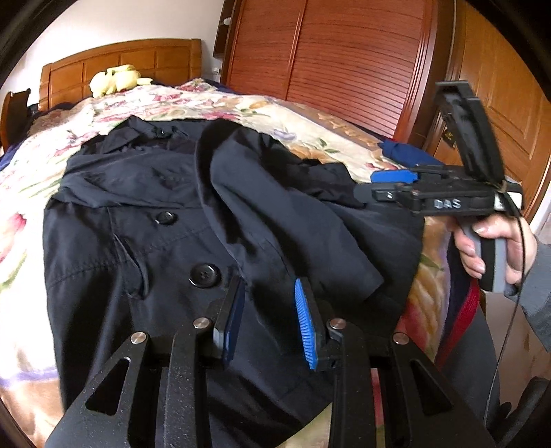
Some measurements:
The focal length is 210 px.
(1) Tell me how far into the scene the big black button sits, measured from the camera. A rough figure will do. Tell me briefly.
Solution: It's roughly 16 cm from the lens.
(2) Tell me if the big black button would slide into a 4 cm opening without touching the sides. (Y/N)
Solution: Y
